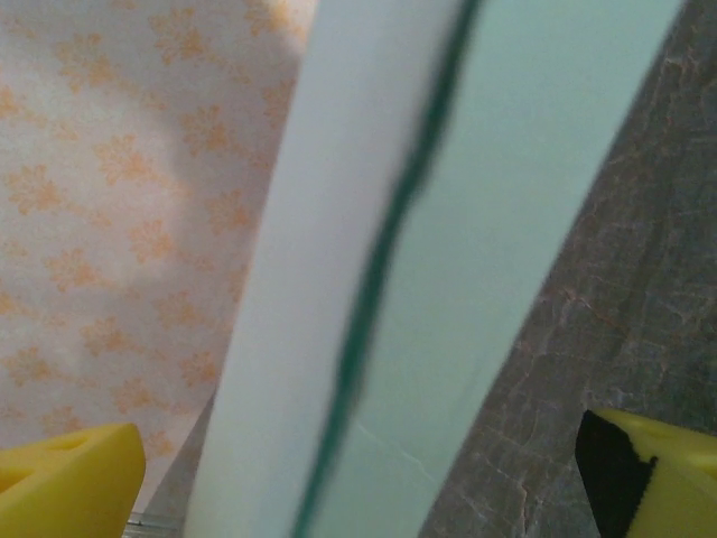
The camera sees the point at 115,251 at a depth of 50.7 cm.
Out of the point at 239,205 and the point at 629,461, closest to the camera is the point at 629,461.
The camera is separated from the point at 676,336 by 16.2 cm.
Seen from the camera, the point at 622,367 lies at a depth of 17.3 cm.
The point at 690,238 has a depth from the camera of 17.1 cm.
The camera sees the point at 623,291 at a depth of 18.6 cm.
